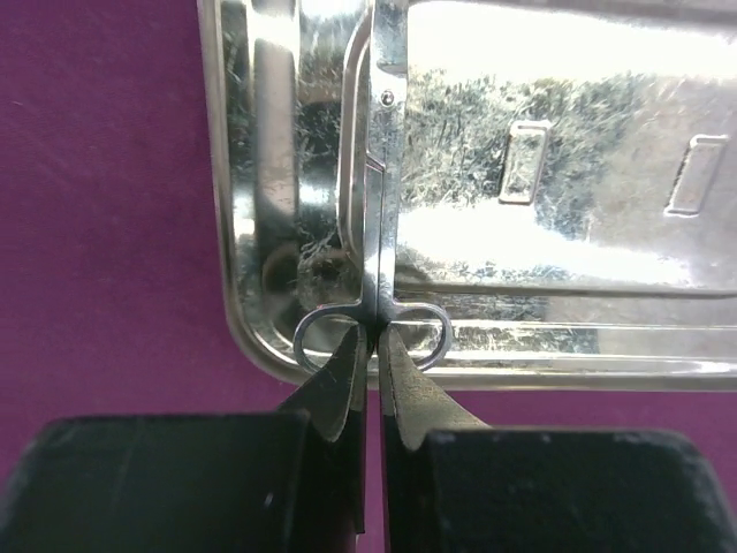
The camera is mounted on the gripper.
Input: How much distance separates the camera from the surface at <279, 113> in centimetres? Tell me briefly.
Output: Maybe 13 centimetres.
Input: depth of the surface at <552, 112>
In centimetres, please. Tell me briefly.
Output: Depth: 14 centimetres.
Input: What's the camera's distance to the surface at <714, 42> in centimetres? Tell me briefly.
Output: Roughly 13 centimetres.
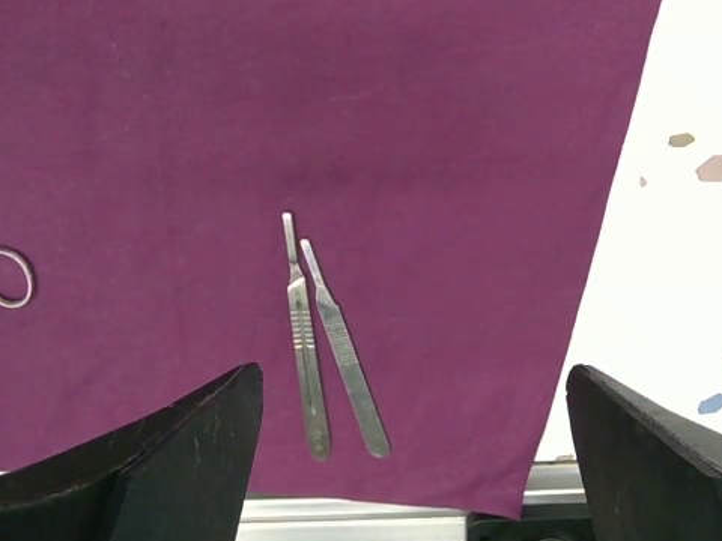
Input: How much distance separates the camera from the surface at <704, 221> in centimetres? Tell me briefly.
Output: Maybe 24 centimetres.
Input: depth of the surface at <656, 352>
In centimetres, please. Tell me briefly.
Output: Depth: 27 centimetres.
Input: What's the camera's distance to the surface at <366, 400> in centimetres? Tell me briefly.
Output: Roughly 29 centimetres.
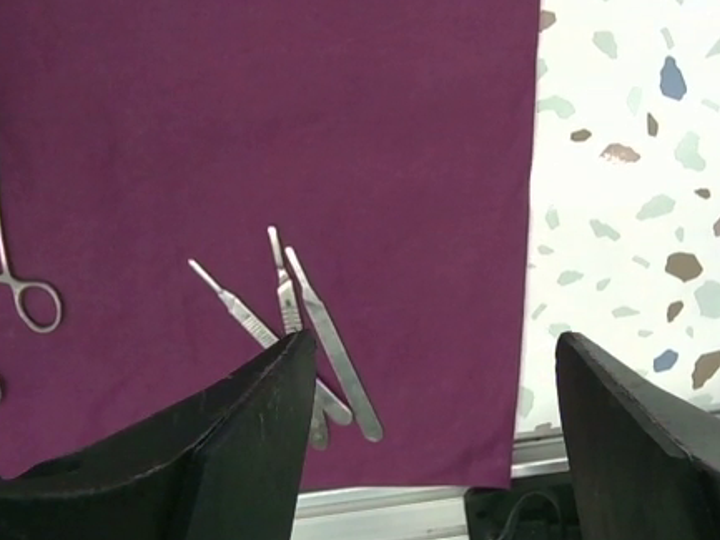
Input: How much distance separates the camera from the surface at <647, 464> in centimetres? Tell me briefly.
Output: Maybe 8 centimetres.
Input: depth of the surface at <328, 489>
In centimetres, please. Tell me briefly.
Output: Depth: 40 centimetres.
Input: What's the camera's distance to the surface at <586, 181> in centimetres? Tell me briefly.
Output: Roughly 32 centimetres.
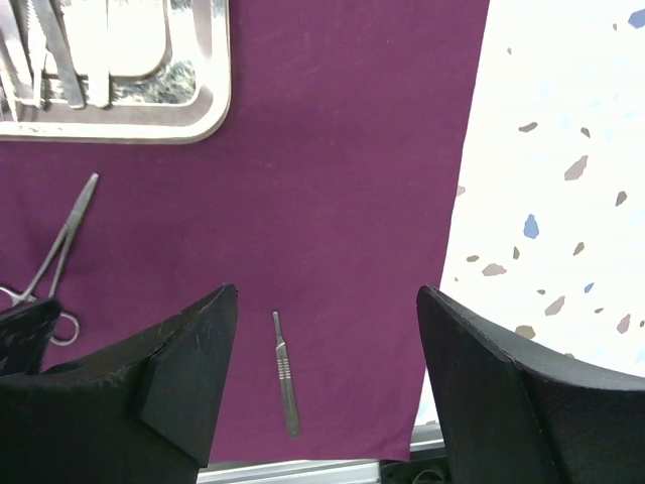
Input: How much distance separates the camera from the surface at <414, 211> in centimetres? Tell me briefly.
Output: Maybe 29 centimetres.
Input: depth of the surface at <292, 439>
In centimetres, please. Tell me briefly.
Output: Depth: 36 centimetres.
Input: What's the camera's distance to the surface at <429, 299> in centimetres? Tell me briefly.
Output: Roughly 13 centimetres.
